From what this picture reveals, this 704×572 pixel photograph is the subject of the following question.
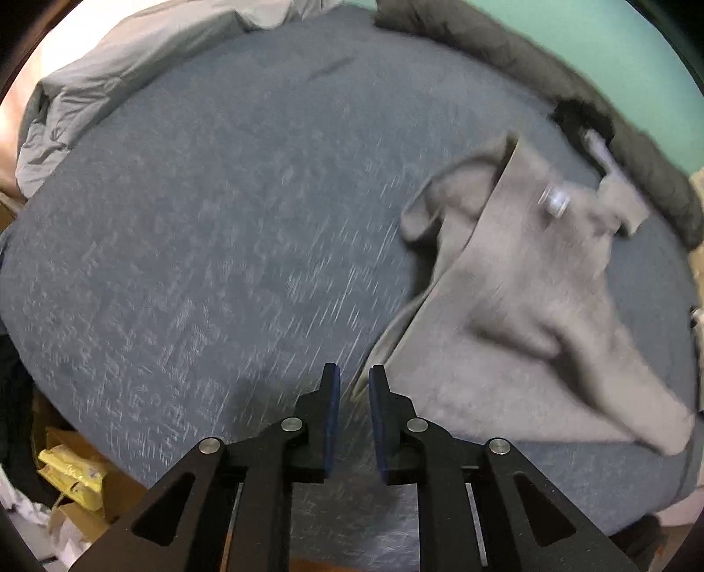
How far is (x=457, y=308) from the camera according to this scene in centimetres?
16.0

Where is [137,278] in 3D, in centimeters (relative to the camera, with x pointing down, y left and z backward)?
(-1.7, 17.0, -16.3)

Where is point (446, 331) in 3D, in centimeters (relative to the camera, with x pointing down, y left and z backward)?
(2.0, -5.9, -16.2)

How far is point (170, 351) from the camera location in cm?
15.3

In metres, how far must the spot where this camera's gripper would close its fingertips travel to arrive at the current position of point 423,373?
0.054

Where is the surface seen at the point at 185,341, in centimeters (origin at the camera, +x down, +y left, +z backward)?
(2.8, 11.4, -15.8)

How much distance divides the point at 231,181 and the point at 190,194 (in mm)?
41

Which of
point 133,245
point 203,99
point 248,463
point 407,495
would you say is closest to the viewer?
point 248,463

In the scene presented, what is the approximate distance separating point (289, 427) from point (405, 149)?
305mm

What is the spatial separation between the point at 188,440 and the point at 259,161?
0.246 metres

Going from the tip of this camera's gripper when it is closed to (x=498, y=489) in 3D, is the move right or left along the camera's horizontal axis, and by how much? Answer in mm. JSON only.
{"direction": "right", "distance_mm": 37}

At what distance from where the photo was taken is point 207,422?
14.4cm

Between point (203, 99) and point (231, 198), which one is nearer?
point (231, 198)

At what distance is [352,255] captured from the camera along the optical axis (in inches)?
8.21

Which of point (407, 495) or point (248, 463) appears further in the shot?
point (407, 495)

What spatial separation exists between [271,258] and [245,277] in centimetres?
2.4

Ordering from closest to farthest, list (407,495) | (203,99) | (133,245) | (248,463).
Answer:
(248,463), (407,495), (133,245), (203,99)

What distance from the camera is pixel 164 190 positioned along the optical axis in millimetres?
196

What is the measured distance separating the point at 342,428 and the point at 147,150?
1.158 feet

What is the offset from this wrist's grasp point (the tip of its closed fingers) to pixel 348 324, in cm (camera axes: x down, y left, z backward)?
(-1.7, 0.3, -5.6)

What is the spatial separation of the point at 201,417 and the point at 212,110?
35.1 centimetres

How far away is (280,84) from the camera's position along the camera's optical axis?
11.81 inches

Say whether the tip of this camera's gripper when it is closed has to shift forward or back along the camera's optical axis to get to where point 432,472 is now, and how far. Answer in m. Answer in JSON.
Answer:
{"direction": "back", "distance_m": 0.073}

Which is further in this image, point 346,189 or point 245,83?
point 245,83

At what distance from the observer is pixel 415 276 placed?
214 millimetres

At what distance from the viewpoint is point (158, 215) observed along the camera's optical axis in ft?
0.608

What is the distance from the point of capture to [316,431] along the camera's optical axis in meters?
0.078
